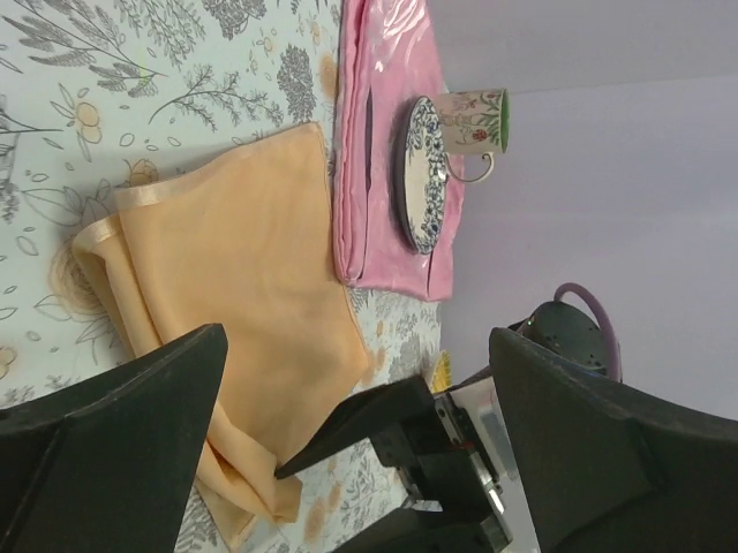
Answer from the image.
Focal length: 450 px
For the surface at (246, 143) and the surface at (640, 184), whose distance to the camera is larger? Of the surface at (246, 143) and the surface at (640, 184), the camera is farther from the surface at (640, 184).
For the surface at (657, 296) and the surface at (208, 30), whose distance to the camera is larger? Of the surface at (657, 296) and the surface at (208, 30), the camera is farther from the surface at (657, 296).
For the surface at (646, 47) and the surface at (40, 324), whose distance to the camera is larger? Of the surface at (646, 47) and the surface at (40, 324), the camera is farther from the surface at (646, 47).
How far do you reckon the surface at (246, 143) is from the surface at (40, 324)? The segment joining the surface at (246, 143) and the surface at (40, 324) has a length of 172 mm.
How distant is the surface at (646, 47) from the surface at (208, 30)? Measured point to point, the surface at (208, 30) and the surface at (646, 47) are 642 mm apart.
